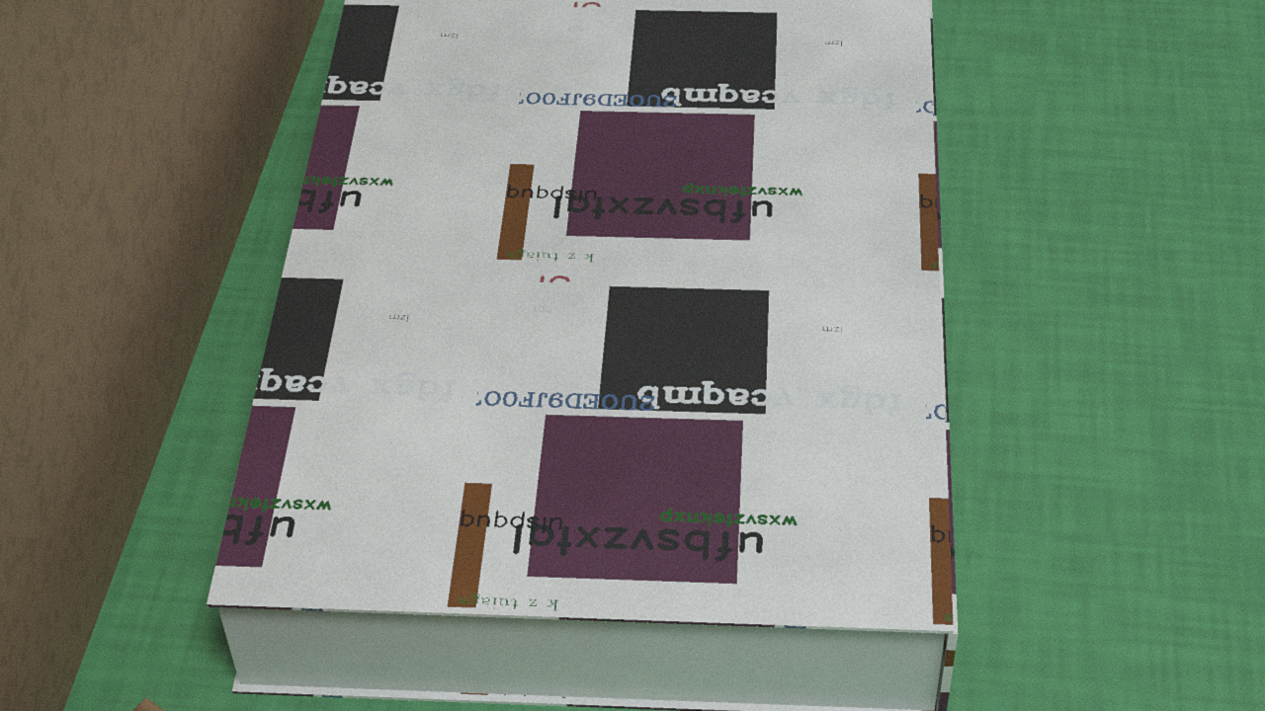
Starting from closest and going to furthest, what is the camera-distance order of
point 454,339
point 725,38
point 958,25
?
point 454,339, point 725,38, point 958,25

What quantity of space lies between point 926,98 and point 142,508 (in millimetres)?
231

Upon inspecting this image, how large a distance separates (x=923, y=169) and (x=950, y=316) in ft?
0.136

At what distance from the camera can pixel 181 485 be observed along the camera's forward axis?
1.838 ft

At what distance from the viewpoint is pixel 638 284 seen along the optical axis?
553mm

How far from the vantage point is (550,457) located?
0.517 meters

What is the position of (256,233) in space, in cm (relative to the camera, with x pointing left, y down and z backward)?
(10.4, -3.4, -61.9)

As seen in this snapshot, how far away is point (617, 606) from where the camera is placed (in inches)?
19.23

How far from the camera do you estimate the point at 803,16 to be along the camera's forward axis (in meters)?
0.619

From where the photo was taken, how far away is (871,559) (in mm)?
495

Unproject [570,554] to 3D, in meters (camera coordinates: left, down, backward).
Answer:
(0.014, 0.044, -0.498)

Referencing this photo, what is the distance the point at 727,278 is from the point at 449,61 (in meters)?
0.112

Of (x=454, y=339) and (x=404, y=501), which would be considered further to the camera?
(x=454, y=339)

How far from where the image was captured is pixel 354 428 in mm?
524

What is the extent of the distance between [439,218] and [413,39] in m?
0.071

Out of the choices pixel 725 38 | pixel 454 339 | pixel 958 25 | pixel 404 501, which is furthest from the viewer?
pixel 958 25

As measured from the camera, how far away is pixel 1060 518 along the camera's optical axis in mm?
546

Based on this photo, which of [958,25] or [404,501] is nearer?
[404,501]

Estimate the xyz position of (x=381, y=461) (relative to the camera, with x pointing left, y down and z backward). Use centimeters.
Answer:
(5.8, 2.5, -51.7)

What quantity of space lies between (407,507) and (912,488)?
0.378 ft

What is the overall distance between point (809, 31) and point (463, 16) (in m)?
0.097

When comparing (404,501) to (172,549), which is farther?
(172,549)

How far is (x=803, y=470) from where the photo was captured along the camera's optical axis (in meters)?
0.512
